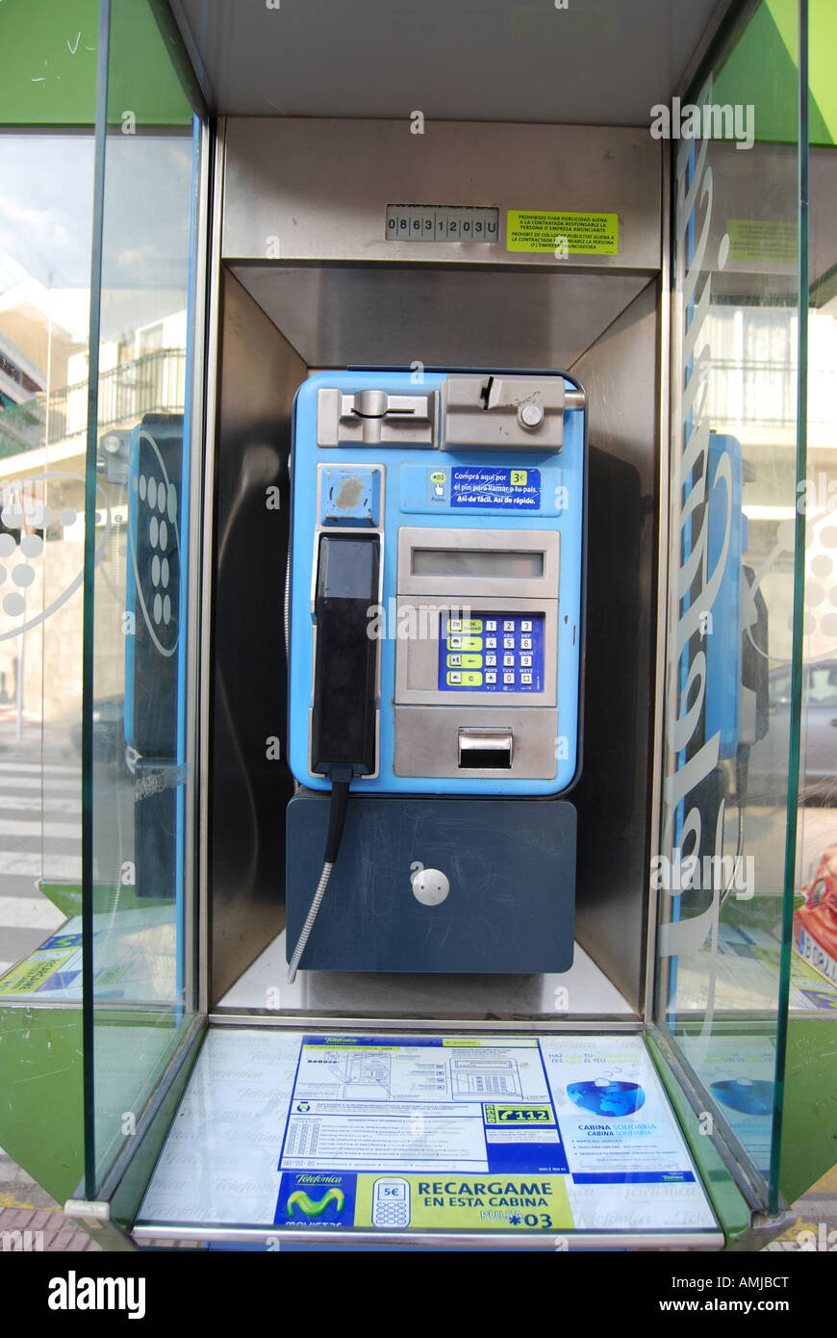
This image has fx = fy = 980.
How do the dark blue lower panel seen at (475, 866) and the lcd display screen seen at (476, 563) compare in size? Which is bigger?
Answer: dark blue lower panel
If I drew a straight line from the lcd display screen seen at (476, 563) to the dark blue lower panel seen at (475, 866), how long would it be, in meters? A rough figure will do. Number only.
Answer: 0.28
